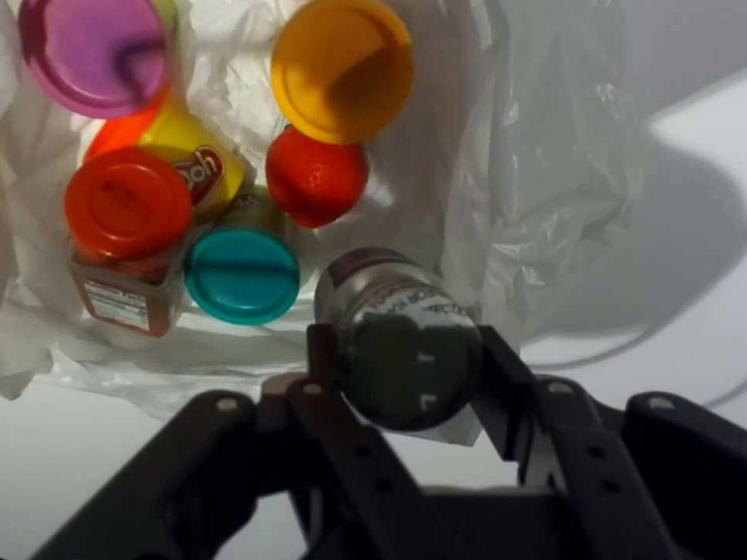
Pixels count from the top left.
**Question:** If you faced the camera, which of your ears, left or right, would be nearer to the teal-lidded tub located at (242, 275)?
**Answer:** right

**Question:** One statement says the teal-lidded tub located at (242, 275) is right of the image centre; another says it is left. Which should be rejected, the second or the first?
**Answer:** the first

